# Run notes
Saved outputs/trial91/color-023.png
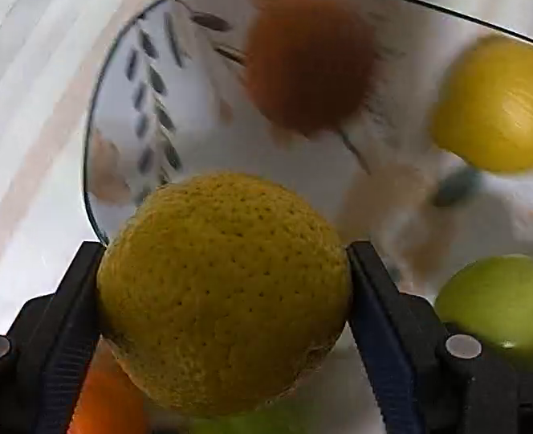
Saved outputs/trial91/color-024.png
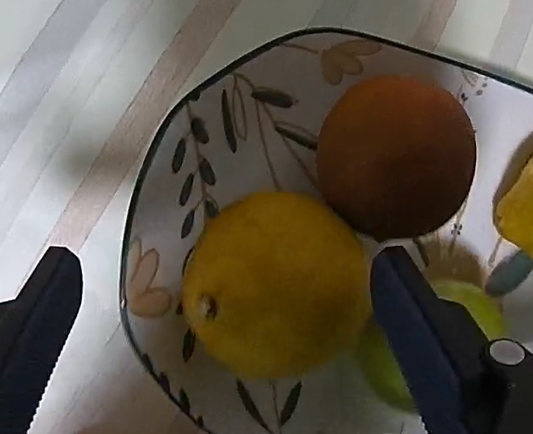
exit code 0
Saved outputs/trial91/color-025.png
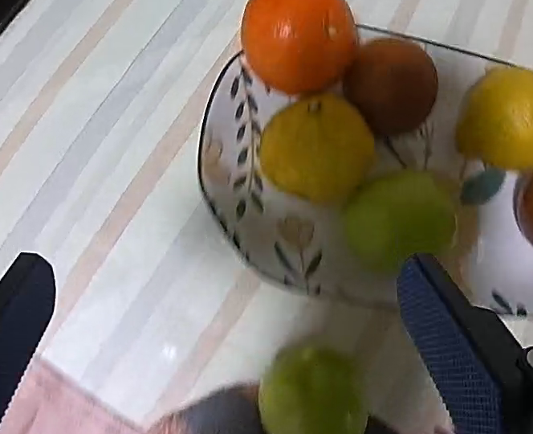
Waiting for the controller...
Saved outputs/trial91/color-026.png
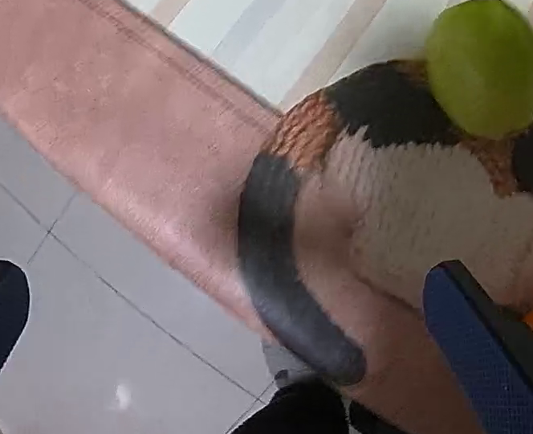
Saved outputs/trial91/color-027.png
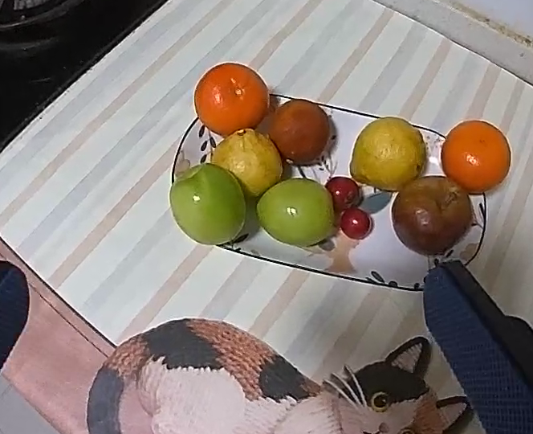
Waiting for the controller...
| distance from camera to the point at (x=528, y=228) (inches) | 17.0 |
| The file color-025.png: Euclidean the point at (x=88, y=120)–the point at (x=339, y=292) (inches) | 7.0 |
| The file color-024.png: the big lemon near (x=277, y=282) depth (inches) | 5.6 |
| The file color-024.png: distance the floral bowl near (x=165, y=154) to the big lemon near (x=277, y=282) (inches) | 2.1 |
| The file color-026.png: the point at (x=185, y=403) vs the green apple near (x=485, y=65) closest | green apple near (x=485, y=65) |
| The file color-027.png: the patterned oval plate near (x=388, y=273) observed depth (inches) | 15.5 |
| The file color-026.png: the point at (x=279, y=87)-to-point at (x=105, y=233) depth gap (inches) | 31.6 |
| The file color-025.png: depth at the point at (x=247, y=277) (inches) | 10.9 |
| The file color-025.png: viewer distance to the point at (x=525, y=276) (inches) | 11.0 |
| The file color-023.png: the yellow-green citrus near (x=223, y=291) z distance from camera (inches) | 3.6 |
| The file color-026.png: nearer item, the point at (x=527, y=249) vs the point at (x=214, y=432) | point at (x=527, y=249) |
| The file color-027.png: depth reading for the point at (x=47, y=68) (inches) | 19.1 |
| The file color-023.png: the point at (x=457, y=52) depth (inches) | 8.6 |
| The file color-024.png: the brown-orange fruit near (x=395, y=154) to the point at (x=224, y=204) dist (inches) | 2.5 |
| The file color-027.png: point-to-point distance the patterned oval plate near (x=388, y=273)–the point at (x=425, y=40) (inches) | 11.4 |
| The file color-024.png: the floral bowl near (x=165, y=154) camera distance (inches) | 5.9 |
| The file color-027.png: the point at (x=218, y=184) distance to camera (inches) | 14.0 |
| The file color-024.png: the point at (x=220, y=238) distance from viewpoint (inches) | 6.0 |
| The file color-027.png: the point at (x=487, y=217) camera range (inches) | 17.1 |
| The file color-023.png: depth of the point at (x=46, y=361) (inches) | 3.0 |
